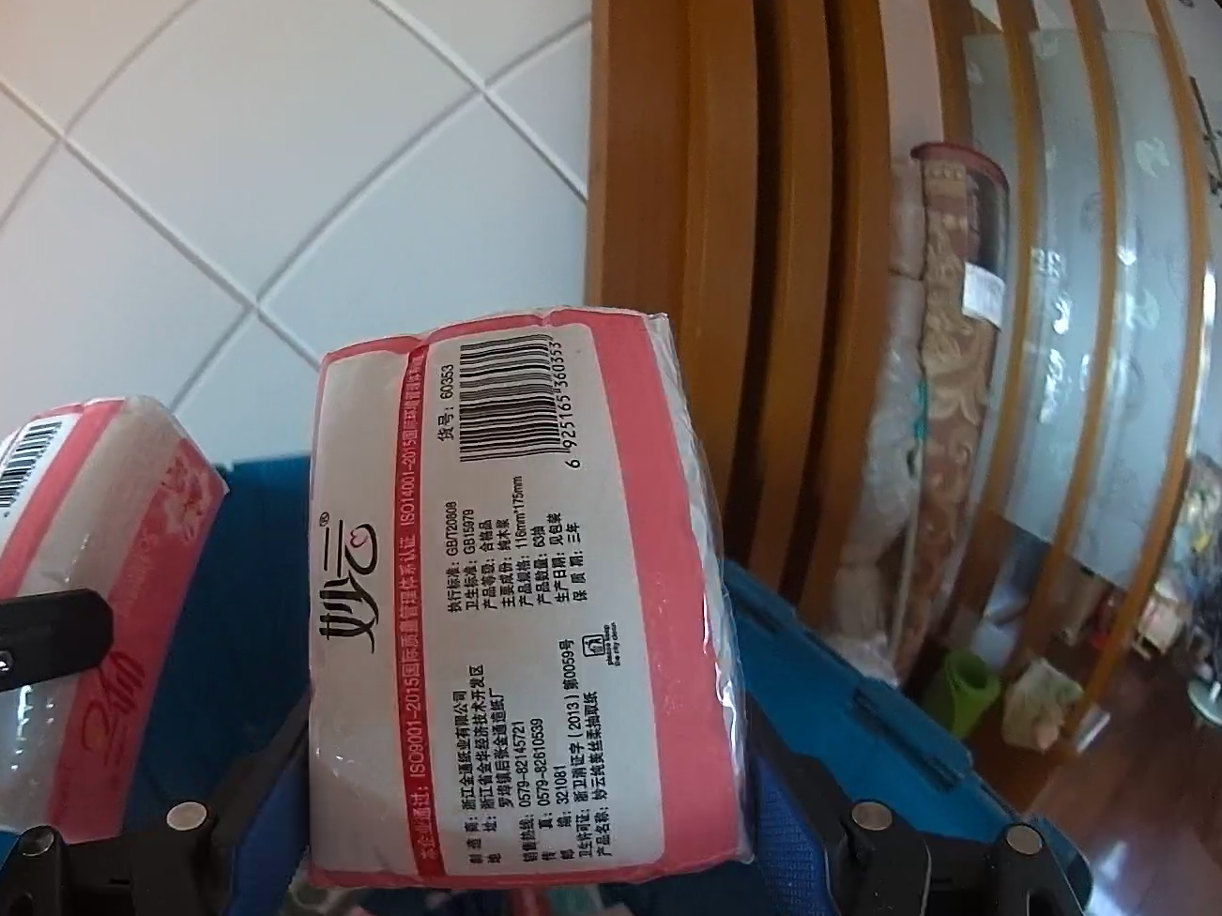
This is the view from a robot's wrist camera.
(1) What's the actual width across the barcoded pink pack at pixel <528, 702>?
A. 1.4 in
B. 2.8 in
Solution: B. 2.8 in
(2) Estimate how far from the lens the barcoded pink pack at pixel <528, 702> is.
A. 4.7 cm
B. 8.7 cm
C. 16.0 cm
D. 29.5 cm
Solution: B. 8.7 cm
